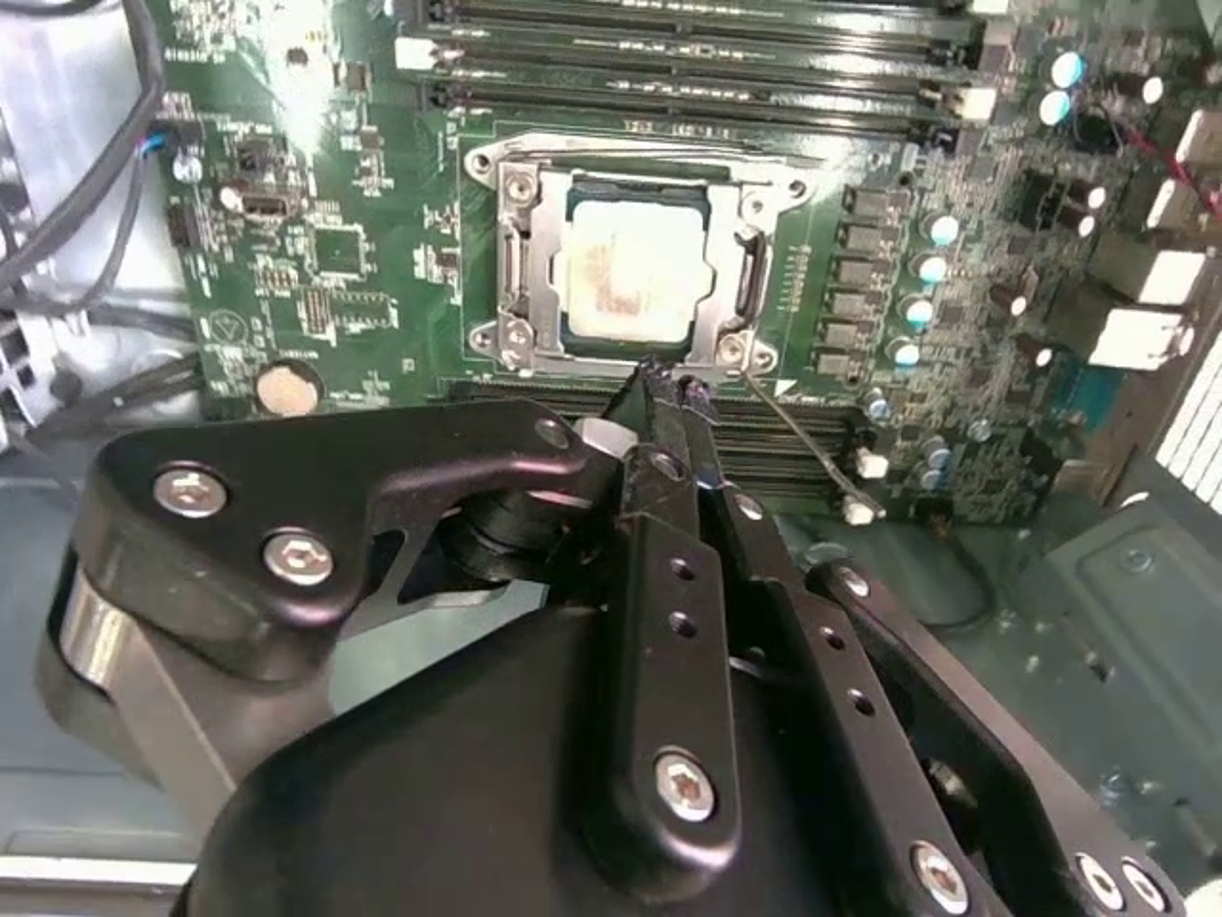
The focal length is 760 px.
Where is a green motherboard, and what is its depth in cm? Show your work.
Location: (871, 209)
Edge pixels: (182, 260), (1203, 260)
Apparent span = 1203 - 182 = 1021 px
Actual span ≈ 30.2 cm
Distance = focal length × actual span / apparent span = 760 × 30.2 / 1021 = 22.5 cm
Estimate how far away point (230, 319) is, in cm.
24.8
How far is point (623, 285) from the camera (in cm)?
23.3
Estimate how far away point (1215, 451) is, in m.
0.21
